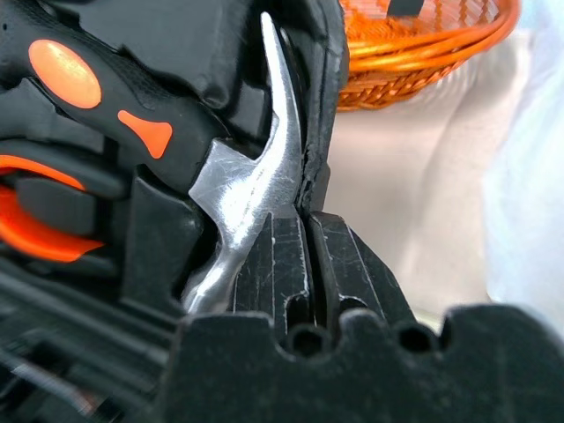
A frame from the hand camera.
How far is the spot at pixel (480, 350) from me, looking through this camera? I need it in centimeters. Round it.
5
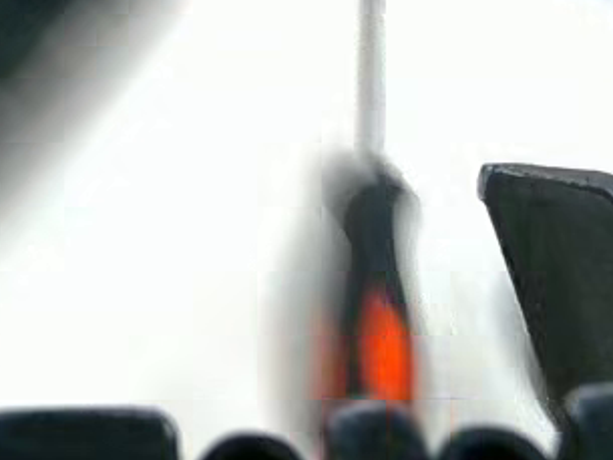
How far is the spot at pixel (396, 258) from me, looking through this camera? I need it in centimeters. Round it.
22
